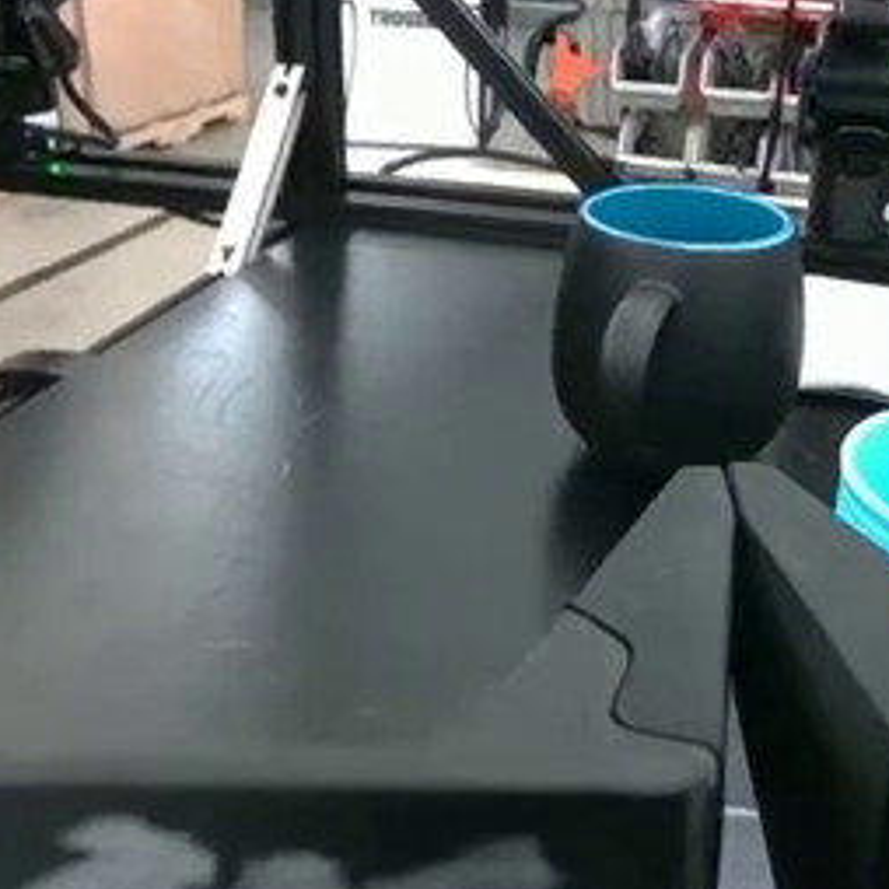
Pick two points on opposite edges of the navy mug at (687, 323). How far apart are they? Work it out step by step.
True size ≈ 9.8 cm
Edge pixels: (554, 323), (803, 323)
Apparent size = 803 − 554 = 249 px
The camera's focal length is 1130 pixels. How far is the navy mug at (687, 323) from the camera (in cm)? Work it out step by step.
Distance = focal length × true size ÷ apparent size = 1130 × 9.8 ÷ 249 = 44.5 cm
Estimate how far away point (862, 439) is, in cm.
31.8
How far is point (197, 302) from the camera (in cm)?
63.3
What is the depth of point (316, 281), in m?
0.67
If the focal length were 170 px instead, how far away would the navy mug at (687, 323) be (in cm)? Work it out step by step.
Distance = focal length × true size ÷ apparent size = 170 × 9.8 ÷ 249 = 6.7 cm
